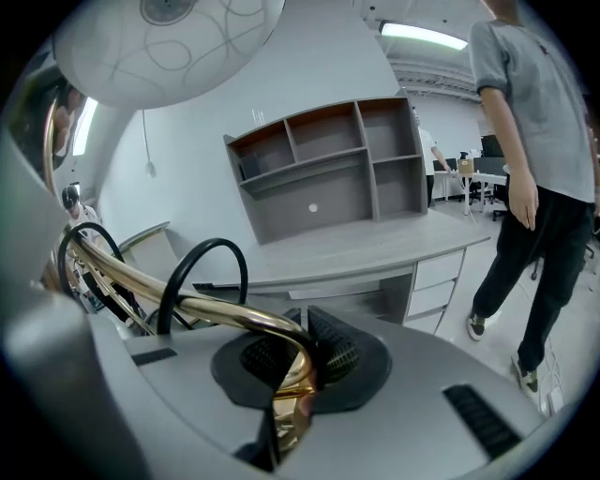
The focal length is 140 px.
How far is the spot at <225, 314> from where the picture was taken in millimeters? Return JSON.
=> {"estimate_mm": 66}
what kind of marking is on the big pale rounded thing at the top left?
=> it has thin, curvy looping lines on it.
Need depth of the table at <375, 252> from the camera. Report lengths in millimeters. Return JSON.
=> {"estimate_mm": 397}
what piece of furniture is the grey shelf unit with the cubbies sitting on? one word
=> desk
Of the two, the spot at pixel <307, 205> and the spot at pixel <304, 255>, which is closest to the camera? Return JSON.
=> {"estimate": "spot at pixel <304, 255>"}
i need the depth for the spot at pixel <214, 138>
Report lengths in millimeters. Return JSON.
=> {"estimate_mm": 693}
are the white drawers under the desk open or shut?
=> the white drawers look shut.
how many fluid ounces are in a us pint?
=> 16 fluid ounces
